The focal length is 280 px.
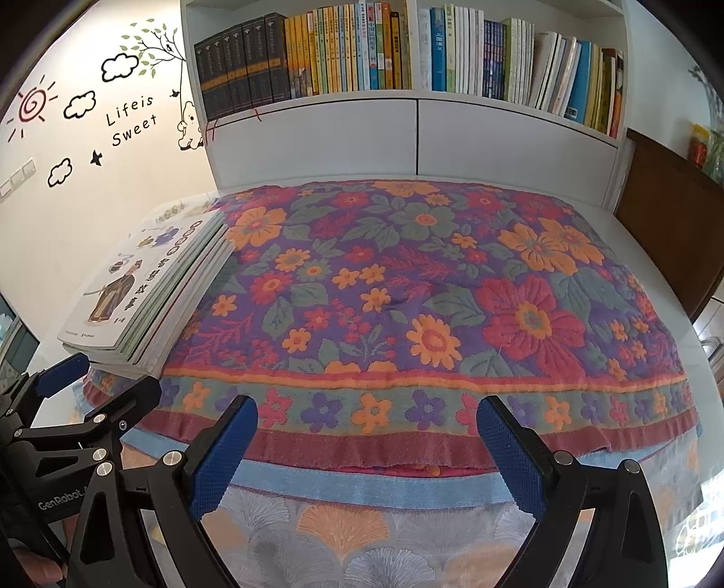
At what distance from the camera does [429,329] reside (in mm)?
238

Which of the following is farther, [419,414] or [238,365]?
[238,365]

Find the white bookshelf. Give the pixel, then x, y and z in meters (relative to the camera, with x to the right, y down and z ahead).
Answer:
(407, 127), at (0.087, -0.389, 0.457)

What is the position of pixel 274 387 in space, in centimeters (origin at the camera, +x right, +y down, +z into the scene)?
(-7.1, 5.3, 20.7)

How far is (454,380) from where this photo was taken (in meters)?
0.202

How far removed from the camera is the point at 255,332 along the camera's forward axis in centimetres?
24.6

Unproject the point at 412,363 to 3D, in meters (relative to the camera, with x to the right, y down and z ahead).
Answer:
(0.037, 0.034, 0.216)

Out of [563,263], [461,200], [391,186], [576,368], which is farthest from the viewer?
[391,186]

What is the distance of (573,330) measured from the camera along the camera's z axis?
22.3 centimetres

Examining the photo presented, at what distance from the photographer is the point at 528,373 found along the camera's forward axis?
0.655 feet

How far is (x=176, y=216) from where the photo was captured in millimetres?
527

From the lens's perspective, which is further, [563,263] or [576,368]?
[563,263]

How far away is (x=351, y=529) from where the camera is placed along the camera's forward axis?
138 millimetres

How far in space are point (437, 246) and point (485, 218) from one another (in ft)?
0.399

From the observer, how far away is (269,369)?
21.9 centimetres

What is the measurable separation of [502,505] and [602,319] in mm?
233

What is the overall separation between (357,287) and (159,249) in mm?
248

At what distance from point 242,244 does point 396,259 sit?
0.717 ft
